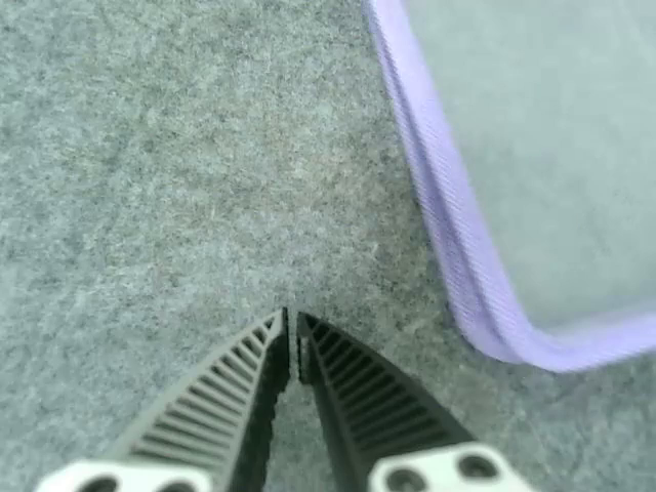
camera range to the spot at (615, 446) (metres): 0.17
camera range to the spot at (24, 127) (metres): 0.15
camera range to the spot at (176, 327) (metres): 0.14
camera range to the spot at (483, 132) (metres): 0.19
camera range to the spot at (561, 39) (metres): 0.21
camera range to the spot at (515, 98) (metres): 0.19
